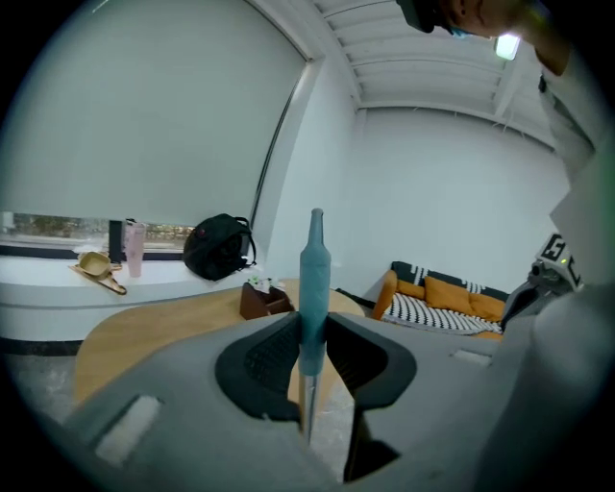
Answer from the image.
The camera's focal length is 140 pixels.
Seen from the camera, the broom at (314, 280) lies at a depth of 9.3 centimeters.
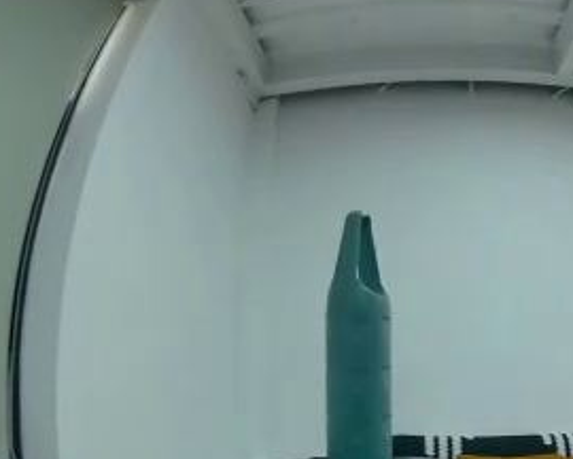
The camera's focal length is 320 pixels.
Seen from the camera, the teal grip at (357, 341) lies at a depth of 8.5 centimeters.
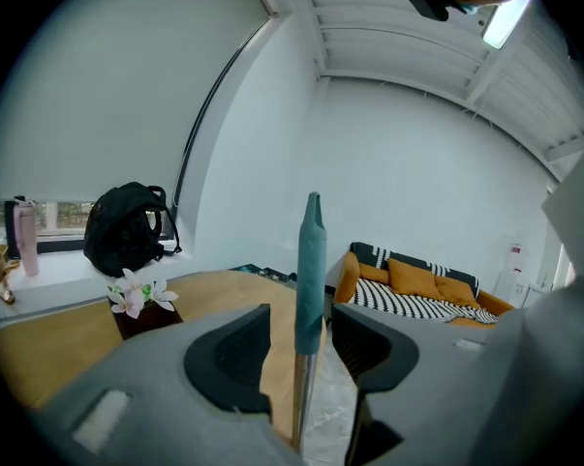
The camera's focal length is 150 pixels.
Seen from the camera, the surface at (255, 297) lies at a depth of 46.8 centimeters.
